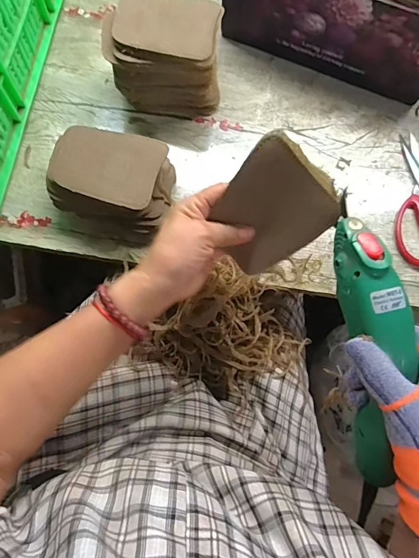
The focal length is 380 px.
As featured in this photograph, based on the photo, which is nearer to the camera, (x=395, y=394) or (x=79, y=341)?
(x=395, y=394)

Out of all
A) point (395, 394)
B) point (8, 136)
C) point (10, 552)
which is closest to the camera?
point (10, 552)

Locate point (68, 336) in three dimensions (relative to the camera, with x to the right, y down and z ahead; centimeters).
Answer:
(-11.7, 4.7, 31.3)

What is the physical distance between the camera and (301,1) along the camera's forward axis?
18.66 inches

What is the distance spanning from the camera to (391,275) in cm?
27.2

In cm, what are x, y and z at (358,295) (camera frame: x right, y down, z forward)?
(10.7, 1.2, 27.1)

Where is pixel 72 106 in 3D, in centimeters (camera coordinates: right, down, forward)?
(-19.0, -23.9, 52.4)

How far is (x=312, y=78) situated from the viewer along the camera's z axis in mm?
557

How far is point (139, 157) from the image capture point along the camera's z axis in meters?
0.426

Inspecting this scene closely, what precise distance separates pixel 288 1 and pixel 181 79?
178 mm

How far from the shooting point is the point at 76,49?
555mm

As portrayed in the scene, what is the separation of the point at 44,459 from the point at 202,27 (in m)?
0.520

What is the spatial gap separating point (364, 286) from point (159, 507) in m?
0.198

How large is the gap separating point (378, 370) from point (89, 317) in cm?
22.7

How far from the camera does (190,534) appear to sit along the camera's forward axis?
0.222 meters

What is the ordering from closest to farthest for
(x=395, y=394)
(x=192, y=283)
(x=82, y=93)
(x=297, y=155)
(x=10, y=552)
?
(x=10, y=552) < (x=395, y=394) < (x=297, y=155) < (x=192, y=283) < (x=82, y=93)

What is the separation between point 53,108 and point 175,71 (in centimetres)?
18.8

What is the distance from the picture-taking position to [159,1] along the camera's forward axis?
0.459 meters

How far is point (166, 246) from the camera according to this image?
12.68 inches

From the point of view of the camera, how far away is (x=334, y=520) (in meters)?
0.281

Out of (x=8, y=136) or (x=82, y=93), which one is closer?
(x=8, y=136)

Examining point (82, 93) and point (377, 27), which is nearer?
point (377, 27)

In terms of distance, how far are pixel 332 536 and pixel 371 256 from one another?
0.202m
